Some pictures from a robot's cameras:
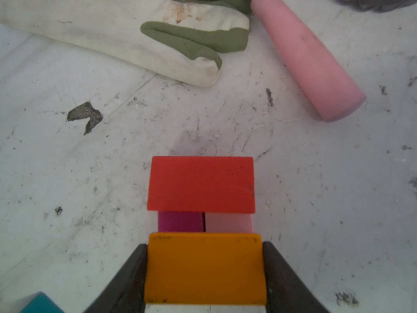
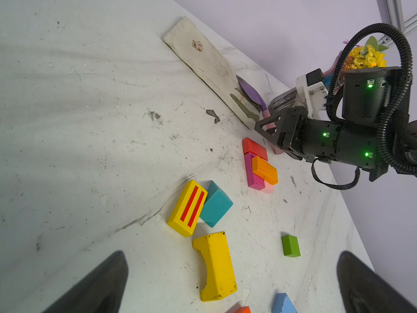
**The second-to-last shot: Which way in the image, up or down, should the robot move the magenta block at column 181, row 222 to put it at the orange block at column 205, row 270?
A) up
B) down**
B

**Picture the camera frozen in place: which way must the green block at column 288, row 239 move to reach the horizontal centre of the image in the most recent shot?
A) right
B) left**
B

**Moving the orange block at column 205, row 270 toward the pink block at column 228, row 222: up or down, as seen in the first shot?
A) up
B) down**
A

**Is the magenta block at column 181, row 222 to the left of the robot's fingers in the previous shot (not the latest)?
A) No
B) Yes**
B

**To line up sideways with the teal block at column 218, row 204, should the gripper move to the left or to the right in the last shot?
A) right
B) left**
B

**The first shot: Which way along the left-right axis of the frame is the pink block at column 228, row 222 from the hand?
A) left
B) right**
B

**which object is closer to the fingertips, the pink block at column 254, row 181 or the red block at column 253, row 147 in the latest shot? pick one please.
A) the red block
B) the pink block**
B

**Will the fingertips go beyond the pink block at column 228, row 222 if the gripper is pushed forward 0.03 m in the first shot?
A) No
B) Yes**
B

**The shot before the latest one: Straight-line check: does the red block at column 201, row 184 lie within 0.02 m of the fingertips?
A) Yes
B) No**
B

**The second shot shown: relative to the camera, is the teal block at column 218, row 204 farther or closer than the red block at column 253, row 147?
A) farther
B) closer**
B

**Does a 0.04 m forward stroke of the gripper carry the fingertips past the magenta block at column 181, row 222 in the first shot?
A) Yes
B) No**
A

